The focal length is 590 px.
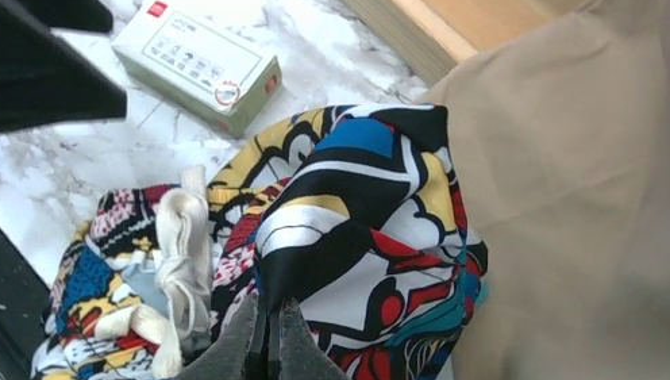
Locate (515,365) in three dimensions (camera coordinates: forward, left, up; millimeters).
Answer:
(335, -103, -101)

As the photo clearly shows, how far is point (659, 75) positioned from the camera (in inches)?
13.43

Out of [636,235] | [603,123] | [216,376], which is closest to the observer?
[216,376]

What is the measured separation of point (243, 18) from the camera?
46.2cm

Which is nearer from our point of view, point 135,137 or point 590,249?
point 590,249

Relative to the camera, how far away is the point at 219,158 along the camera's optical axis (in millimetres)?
419

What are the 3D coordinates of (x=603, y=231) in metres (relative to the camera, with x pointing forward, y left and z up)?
(0.336, -0.149, -0.024)

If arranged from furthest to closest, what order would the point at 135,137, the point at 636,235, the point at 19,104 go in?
the point at 135,137 → the point at 636,235 → the point at 19,104

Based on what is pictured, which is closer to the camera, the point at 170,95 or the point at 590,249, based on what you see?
the point at 590,249

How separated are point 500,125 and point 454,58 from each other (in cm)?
5.1

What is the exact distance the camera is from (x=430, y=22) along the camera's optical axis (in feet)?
1.271

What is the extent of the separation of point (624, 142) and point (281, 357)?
0.306 m

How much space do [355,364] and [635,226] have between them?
0.222m

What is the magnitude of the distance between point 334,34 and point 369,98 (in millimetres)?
60

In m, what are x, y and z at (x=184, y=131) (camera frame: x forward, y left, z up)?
(0.430, 0.112, 0.043)

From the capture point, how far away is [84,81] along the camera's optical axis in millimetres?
246

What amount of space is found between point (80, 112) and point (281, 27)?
0.233 m

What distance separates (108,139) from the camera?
1.413 ft

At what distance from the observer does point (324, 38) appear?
1.478 ft

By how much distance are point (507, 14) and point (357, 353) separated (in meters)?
0.351

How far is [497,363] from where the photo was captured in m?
0.350

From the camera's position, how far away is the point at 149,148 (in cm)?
42.7
